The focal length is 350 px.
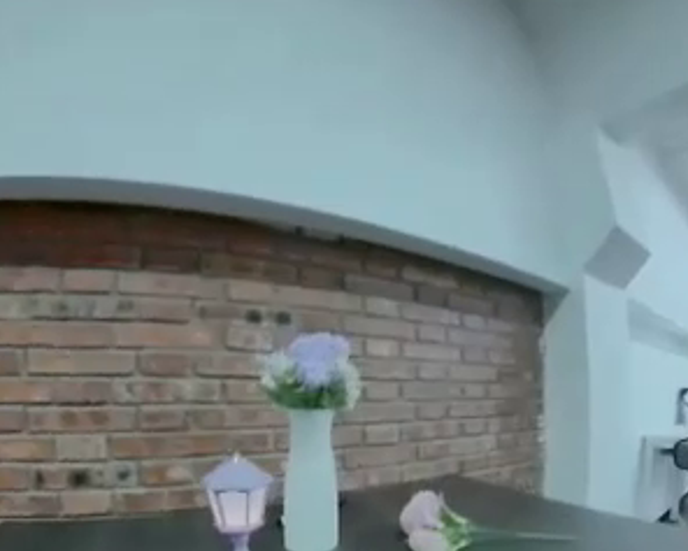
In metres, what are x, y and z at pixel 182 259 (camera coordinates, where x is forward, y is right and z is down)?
(0.792, -0.366, -0.050)

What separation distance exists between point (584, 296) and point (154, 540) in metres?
1.492

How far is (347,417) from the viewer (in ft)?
2.746

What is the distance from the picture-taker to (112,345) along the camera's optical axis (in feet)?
2.192

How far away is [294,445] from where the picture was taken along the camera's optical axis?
0.504 meters

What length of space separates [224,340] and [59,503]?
50.7 centimetres

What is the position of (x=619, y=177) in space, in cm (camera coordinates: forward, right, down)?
(127.6, 110.3, -47.6)

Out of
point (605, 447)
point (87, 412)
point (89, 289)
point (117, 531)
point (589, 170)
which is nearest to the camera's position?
point (117, 531)

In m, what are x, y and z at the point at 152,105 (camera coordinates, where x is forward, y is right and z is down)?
(0.730, -0.403, -0.386)

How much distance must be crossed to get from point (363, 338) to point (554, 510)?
0.629 meters

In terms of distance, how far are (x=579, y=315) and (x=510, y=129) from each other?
74.8 cm

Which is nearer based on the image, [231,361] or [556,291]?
[231,361]

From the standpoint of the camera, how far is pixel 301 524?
0.448m

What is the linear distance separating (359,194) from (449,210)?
290 mm

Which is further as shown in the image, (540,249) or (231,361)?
(540,249)

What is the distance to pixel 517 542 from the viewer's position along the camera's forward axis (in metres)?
0.427

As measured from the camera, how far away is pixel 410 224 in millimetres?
929

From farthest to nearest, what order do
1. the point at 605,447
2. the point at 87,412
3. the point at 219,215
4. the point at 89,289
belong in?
the point at 605,447, the point at 219,215, the point at 89,289, the point at 87,412

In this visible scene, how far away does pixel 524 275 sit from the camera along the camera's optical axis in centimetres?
115.7

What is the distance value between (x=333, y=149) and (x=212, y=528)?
88.1 cm

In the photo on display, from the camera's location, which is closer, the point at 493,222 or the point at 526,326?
the point at 493,222

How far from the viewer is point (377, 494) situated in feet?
2.429

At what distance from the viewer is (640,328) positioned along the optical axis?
68.86 inches
